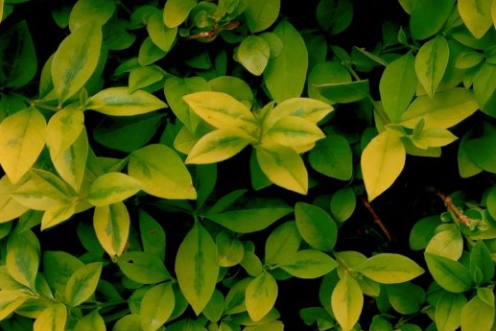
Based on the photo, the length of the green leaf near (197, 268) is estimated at 4.4 cm.
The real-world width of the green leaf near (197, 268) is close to 2.2 cm.
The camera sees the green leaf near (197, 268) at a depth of 49.6 cm.
